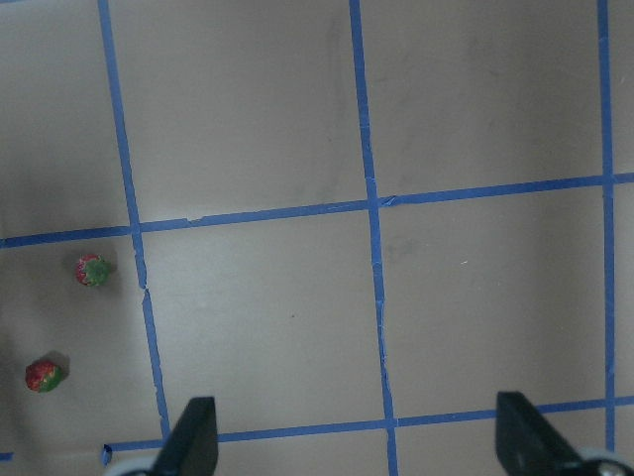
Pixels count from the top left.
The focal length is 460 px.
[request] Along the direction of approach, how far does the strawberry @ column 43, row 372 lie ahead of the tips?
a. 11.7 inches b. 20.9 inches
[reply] a
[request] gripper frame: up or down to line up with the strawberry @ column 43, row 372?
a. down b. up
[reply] a
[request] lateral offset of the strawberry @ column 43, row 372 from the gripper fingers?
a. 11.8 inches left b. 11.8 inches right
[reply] a
